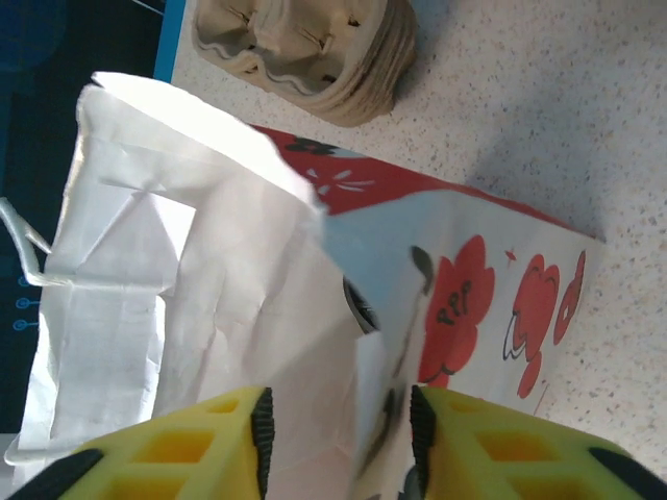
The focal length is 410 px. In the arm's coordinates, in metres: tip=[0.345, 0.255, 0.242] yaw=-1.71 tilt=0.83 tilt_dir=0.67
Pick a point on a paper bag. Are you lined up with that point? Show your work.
Paper bag: pixel (212, 234)
Spot straight below the gripper: (555, 323)
Error right in the picture ≈ -0.094 m
Error up in the picture ≈ 0.049 m
Picture right, in the arm's axes = (cos(yaw), sin(yaw)) = (cos(-1.71), sin(-1.71)) = (-0.139, -0.990)
Picture up, in the arm's axes = (-sin(yaw), cos(yaw)) = (0.990, -0.139)
Move = error right × picture right + error up × picture up = -0.094 × (-0.139, -0.990) + 0.049 × (0.990, -0.139) = (0.062, 0.086) m
New position = tip + move = (0.345, 0.255) + (0.062, 0.086) = (0.407, 0.341) m
Distance to move = √(0.062² + 0.086²) = 0.106 m
Lined up (within 0.02 m)? 0.106 ≥ 0.02, so no
